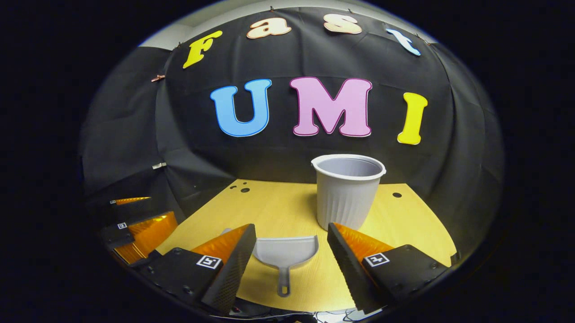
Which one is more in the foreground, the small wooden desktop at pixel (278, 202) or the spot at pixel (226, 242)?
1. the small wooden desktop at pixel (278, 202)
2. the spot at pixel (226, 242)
2
